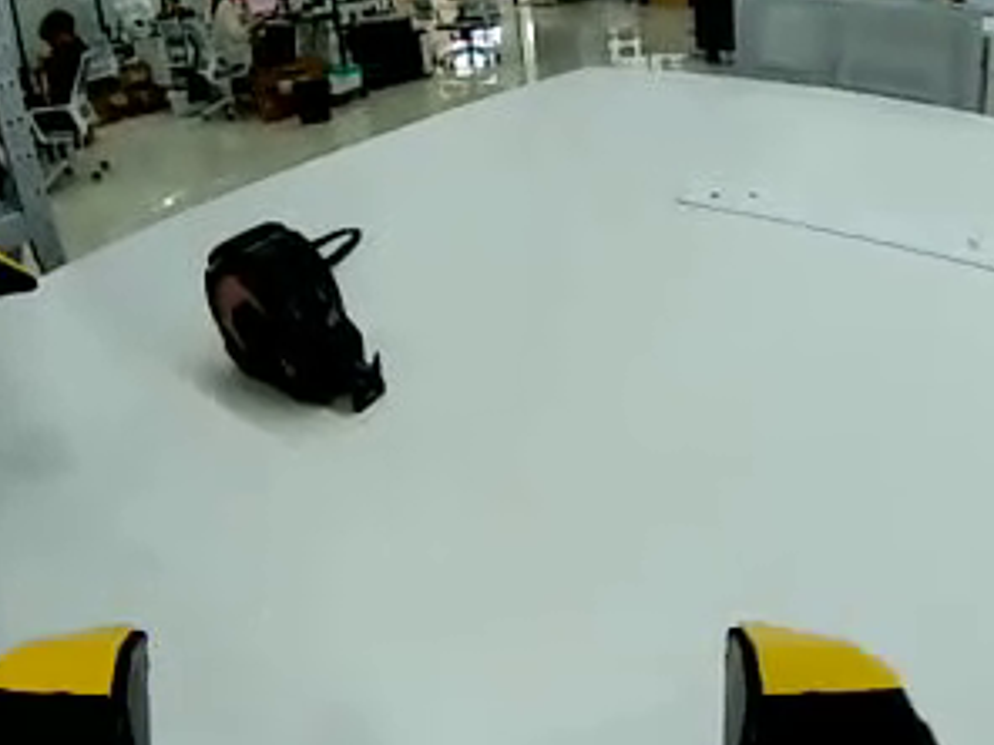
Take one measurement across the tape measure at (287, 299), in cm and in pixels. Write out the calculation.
Real span ≈ 9.3 cm
Opposite edges: (274, 224), (306, 399)
Apparent span = √((306 - 274)² + (399 - 224)²) = 178 px
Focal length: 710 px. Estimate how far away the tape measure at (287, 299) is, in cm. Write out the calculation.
Distance = focal length × real span / apparent span = 710 × 9.3 / 178 = 37.1 cm
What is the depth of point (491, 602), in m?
0.24
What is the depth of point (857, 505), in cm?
24.9
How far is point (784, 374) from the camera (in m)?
0.34
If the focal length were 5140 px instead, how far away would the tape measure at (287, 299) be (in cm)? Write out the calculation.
Distance = focal length × real span / apparent span = 5140 × 9.3 / 178 = 268.6 cm
